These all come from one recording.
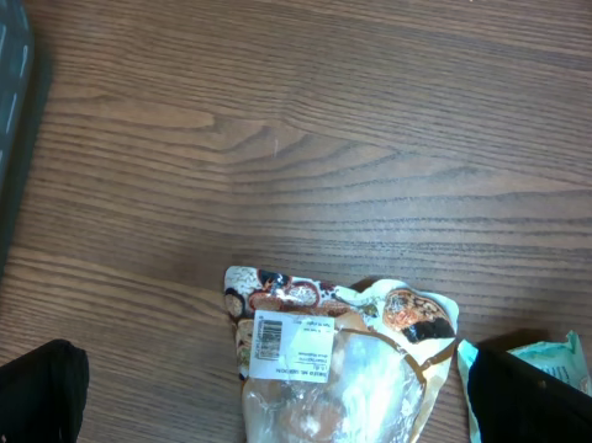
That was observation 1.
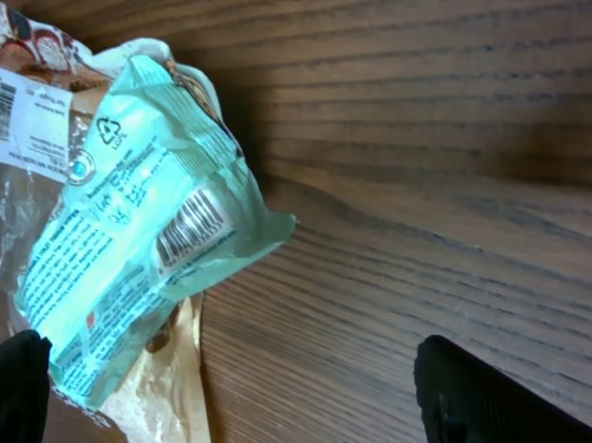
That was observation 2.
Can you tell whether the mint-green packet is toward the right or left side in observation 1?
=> right
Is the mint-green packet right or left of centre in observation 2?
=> left
